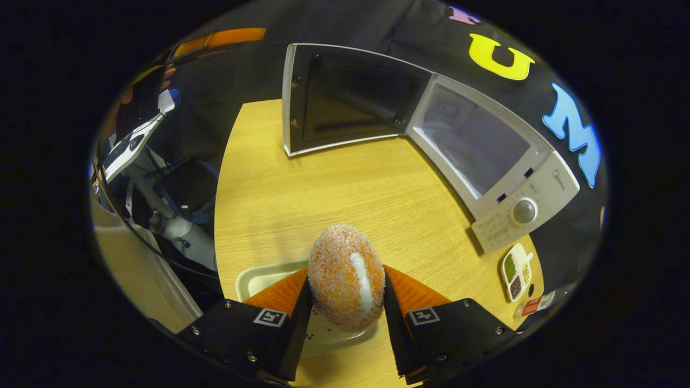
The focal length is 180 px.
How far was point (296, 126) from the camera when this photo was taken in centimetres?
26.0

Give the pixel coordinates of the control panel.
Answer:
[525,207]

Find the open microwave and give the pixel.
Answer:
(485, 151)

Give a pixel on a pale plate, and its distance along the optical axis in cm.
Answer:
(259,277), 16.8 cm

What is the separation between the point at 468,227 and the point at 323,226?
294 mm

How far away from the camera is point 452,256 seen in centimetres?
24.1

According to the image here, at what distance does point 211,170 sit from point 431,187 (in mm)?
857

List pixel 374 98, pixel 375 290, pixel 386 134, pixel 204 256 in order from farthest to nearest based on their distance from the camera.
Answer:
1. pixel 204 256
2. pixel 386 134
3. pixel 374 98
4. pixel 375 290

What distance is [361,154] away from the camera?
0.360 meters

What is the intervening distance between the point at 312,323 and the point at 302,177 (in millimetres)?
249

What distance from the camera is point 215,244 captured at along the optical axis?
182 mm

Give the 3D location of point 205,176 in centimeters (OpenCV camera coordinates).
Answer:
(-63.4, -11.1, 58.5)

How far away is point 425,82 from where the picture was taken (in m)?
0.297

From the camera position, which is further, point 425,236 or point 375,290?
point 425,236

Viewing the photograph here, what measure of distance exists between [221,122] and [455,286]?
1.356 meters

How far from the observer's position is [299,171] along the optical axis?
29.5 cm

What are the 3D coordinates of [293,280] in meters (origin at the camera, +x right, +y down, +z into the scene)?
(-0.040, 0.071, 0.113)

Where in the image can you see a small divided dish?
(516, 271)

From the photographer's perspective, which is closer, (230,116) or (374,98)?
(374,98)

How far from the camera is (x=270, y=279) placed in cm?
17.1

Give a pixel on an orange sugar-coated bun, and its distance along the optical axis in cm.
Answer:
(347, 275), 9.9 cm

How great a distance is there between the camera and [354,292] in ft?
0.302
